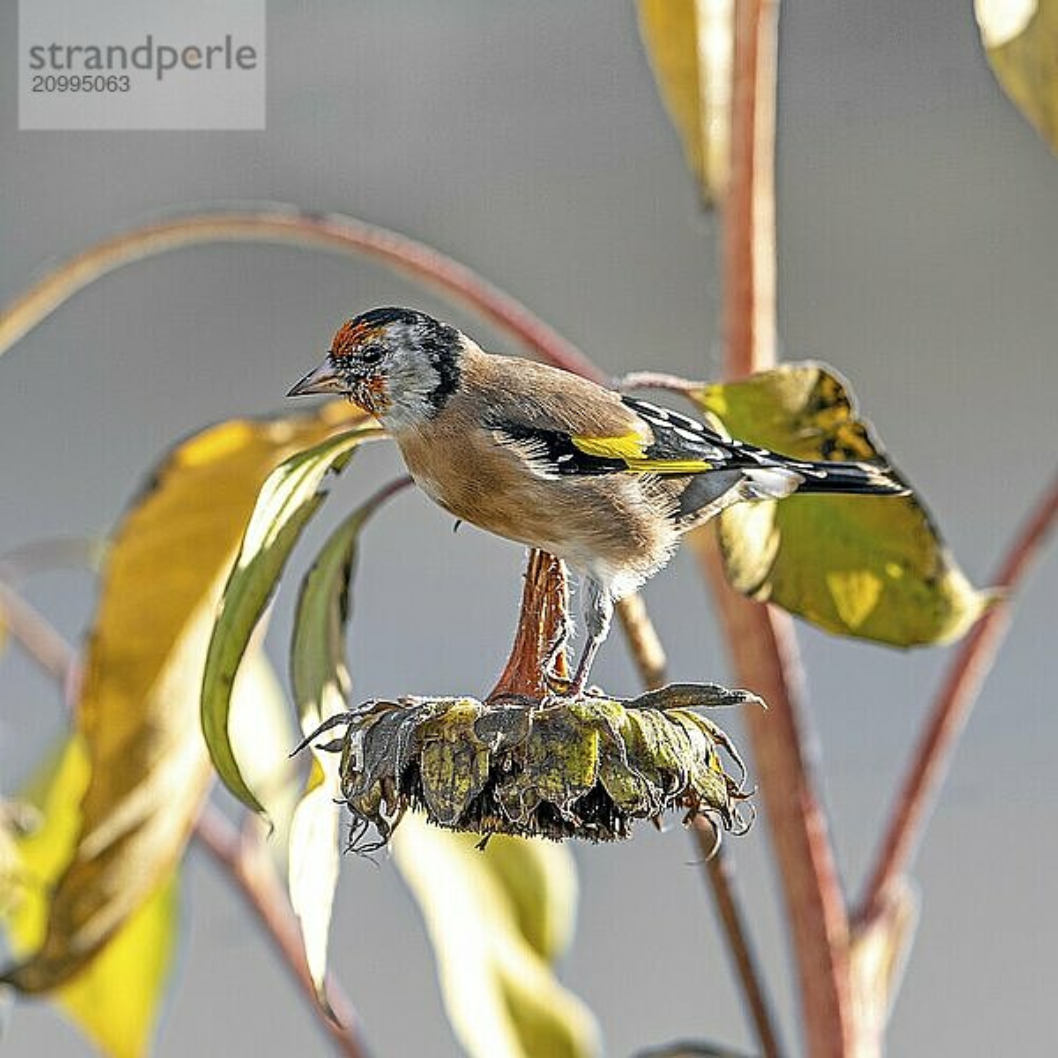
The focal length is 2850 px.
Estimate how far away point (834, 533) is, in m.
0.607
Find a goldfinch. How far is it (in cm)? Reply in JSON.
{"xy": [559, 457], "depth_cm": 56.0}
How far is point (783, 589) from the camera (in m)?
0.597
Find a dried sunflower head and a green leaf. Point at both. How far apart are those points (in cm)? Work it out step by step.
Dried sunflower head: at (540, 762), depth ≈ 54.4 cm
Green leaf: at (312, 709), depth ≈ 58.2 cm
Difference across the image ≈ 4.7 cm
Depth difference = 58.2 − 54.4 = 3.8 cm
Total distance = √(difference across the image² + depth difference²) = √(4.7² + 3.8²) = 6.0 cm
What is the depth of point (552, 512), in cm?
55.9
